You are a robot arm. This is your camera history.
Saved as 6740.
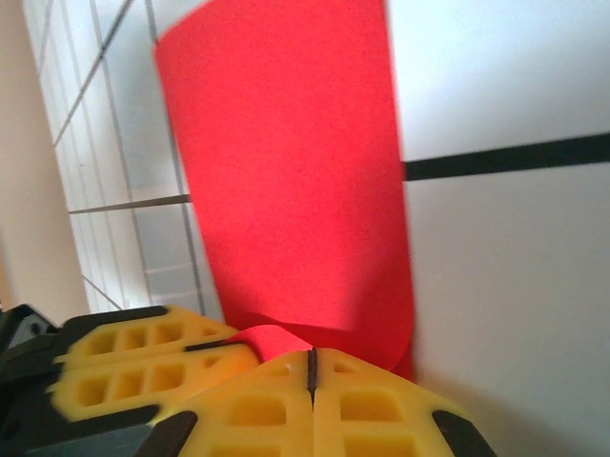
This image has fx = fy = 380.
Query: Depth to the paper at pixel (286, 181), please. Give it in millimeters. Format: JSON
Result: {"result_mm": 109}
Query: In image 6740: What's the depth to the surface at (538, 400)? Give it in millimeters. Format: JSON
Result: {"result_mm": 64}
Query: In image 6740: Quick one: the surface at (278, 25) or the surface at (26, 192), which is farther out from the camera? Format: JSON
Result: {"result": "surface at (26, 192)"}
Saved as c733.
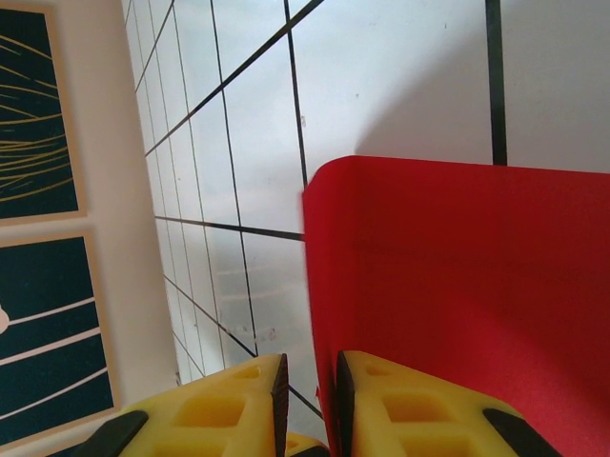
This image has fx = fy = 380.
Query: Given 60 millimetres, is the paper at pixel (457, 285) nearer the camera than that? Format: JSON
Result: {"result": false}
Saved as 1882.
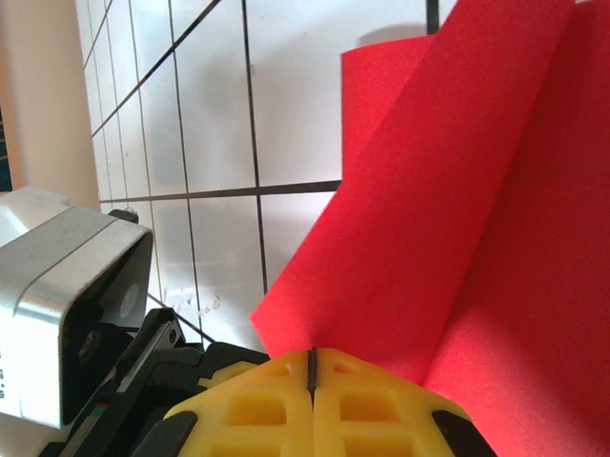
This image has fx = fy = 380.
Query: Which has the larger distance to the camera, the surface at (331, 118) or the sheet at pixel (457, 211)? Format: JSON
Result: {"result": "surface at (331, 118)"}
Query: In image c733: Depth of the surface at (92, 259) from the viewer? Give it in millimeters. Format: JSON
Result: {"result_mm": 624}
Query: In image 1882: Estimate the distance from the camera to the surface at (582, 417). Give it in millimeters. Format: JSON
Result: {"result_mm": 82}
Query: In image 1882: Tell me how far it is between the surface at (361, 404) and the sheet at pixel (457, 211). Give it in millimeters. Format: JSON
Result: {"result_mm": 46}
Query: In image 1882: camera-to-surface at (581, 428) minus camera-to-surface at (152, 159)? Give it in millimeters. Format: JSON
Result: {"result_mm": -244}
